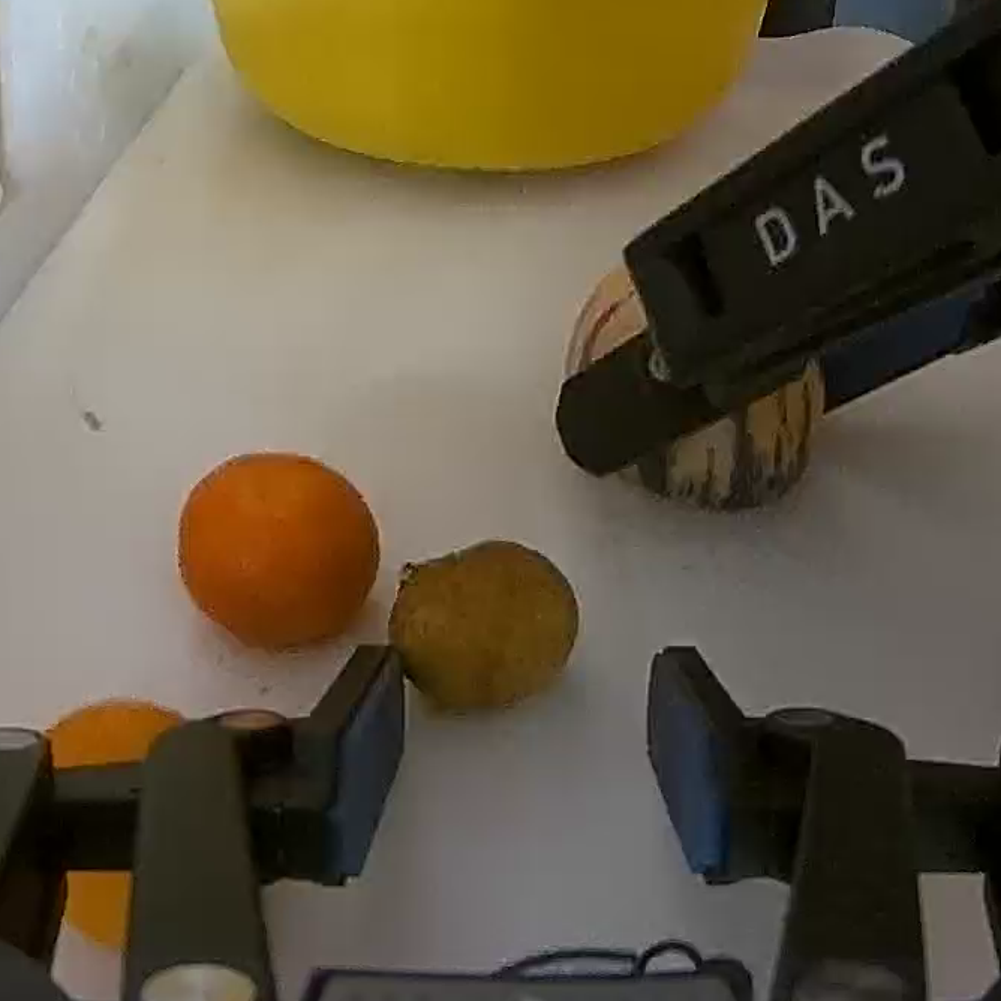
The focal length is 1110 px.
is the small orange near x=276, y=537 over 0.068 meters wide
Nope.
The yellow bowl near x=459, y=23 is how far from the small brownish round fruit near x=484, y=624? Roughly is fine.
Roughly 0.16 meters in a straight line.
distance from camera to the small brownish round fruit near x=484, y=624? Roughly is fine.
Roughly 0.15 meters from the viewpoint.
